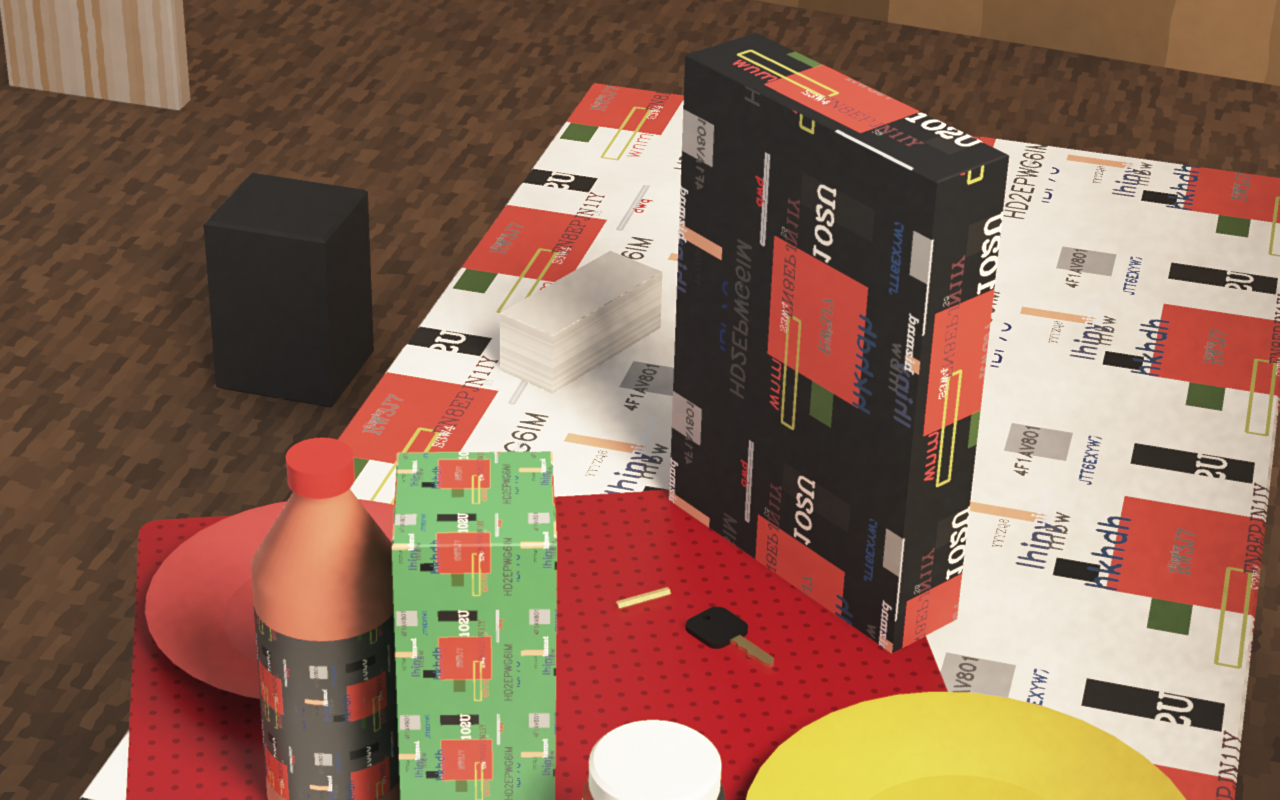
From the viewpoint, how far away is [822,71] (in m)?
1.27

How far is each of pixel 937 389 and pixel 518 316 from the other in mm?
368

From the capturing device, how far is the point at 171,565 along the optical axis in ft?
4.40

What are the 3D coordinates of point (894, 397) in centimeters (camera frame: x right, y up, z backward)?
(12.7, 0.1, -124.4)

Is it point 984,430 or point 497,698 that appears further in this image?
point 984,430

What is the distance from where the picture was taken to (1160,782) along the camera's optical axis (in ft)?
3.95

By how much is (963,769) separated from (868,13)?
101.50 inches

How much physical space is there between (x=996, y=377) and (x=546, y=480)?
0.54 metres

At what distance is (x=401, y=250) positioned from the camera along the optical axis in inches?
119.71

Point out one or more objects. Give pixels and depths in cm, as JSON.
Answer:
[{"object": "block", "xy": [580, 321], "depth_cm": 152.8}]

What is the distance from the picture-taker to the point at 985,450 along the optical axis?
4.885 feet

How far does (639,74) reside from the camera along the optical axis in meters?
3.50

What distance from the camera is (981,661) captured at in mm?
1313

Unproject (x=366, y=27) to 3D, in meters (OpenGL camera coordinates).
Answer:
(-0.398, 0.543, -3.619)

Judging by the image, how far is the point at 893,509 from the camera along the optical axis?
127.3cm

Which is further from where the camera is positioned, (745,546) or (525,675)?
(745,546)

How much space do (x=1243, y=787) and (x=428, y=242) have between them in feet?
4.20
